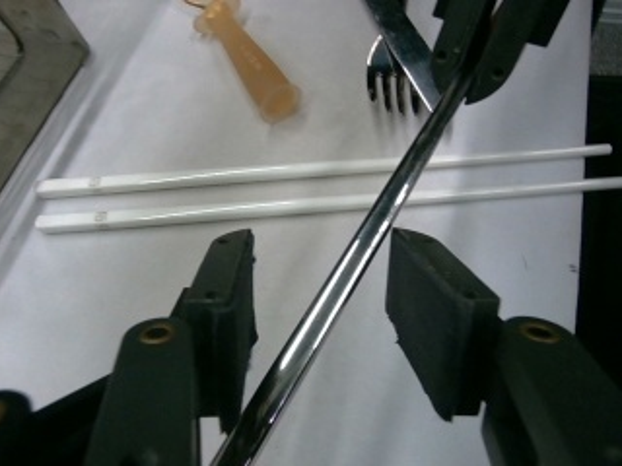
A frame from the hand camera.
**Give the depth of point (18, 39) relative to the camera. Report lengths in inches. Roughly is fine. Reply in plain English.**
The depth at point (18, 39) is 7 in.

**Would you say point (448, 84) or point (556, 152) is farther from the camera? Reply in plain English.**
When point (448, 84) and point (556, 152) are compared by camera distance, the farther is point (556, 152).

**Measure how much further back point (216, 82) is relative to point (422, 441). Report lengths in inches. Roughly is fine. Reply in plain English.**
Taking point (422, 441) as the reference, point (216, 82) is farther away by 3 in.

**For this image, determine the depth of point (144, 185). Report lengths in inches. Roughly is fine. Reply in plain English.**
The camera sees point (144, 185) at a depth of 7 in.

**Work out how far point (115, 142) is from the camera's viewpoint. Report lengths in inches. Roughly is fine. Reply in plain English.**
From the viewpoint of this photo, point (115, 142) is 8 in away.

**need distance point (115, 142) to point (448, 84)
Report lengths in inches. Roughly is fine. Reply in plain English.**
In the real scene, point (115, 142) and point (448, 84) are separated by 6 in, point to point.

